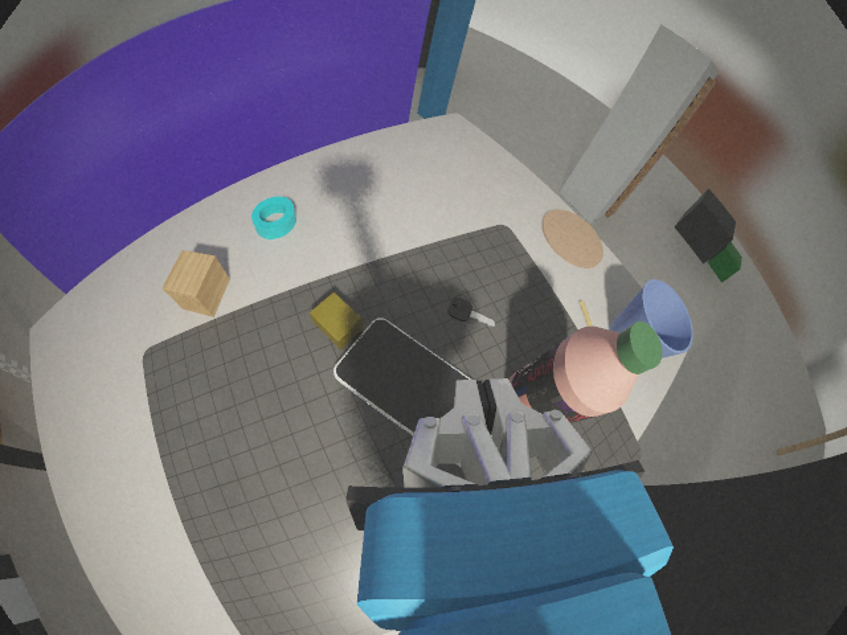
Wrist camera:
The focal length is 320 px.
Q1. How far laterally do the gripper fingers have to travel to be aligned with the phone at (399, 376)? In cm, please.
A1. 4.4 to the left

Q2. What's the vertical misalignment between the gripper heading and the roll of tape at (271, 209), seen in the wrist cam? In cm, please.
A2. 5.2 up

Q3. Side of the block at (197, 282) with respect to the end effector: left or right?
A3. left

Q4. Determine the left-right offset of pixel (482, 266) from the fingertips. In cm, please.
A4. 4.6 to the right

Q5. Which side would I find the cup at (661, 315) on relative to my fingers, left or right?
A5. right

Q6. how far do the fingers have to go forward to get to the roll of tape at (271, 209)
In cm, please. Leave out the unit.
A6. 25.5

